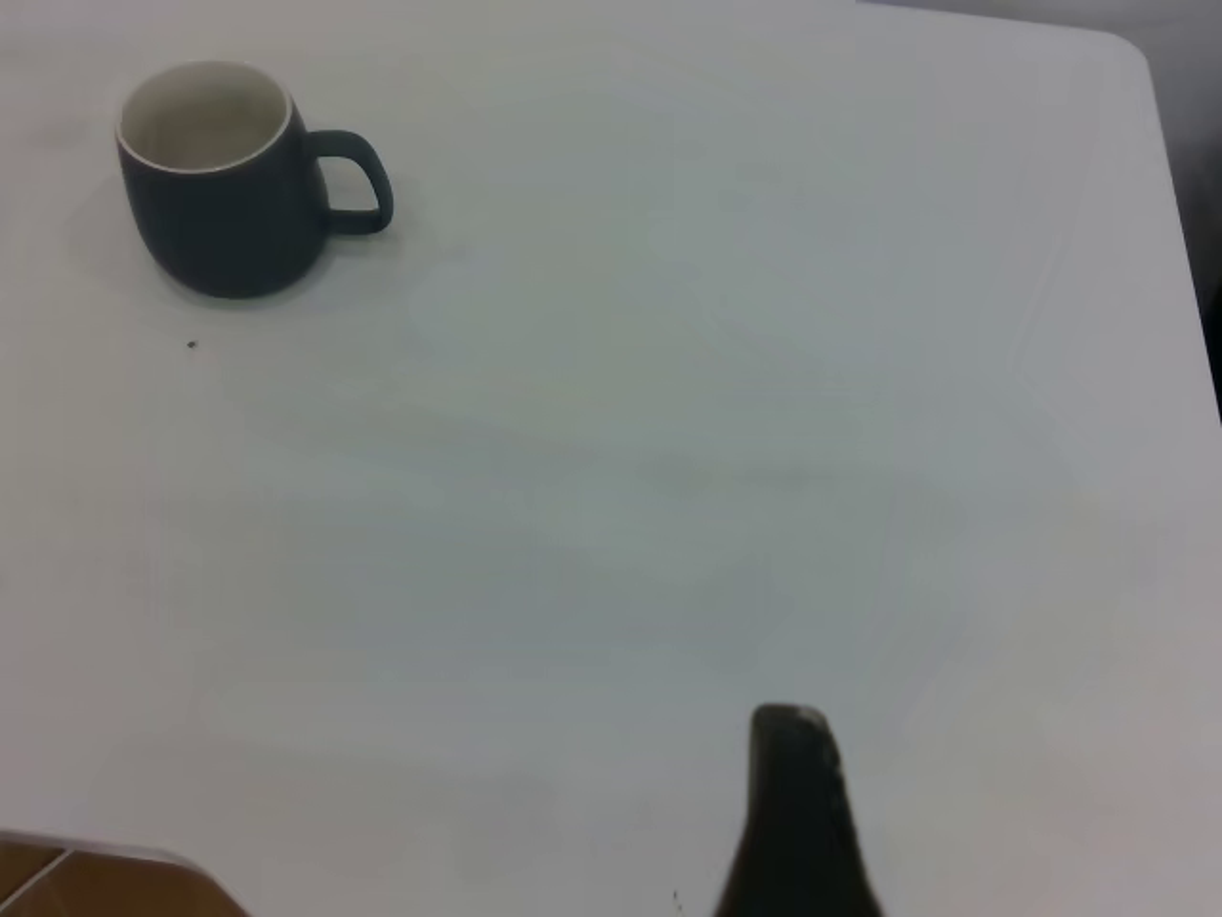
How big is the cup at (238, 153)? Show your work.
Physical size ~ 11.2 cm
Edge pixels: (194, 64), (300, 278)
Apparent size = sqrt((300 - 194)**2 + (278 - 64)**2) = 239 px
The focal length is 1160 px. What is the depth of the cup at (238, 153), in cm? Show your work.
Depth = focal length * physical size / apparent size = 1160 * 11.2 / 239 = 54.4 cm
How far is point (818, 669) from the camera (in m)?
0.511
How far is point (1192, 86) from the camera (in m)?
0.783
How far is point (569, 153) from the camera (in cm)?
67.2
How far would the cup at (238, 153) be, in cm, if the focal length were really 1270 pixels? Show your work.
Depth = focal length * physical size / apparent size = 1270 * 11.2 / 239 = 59.5 cm
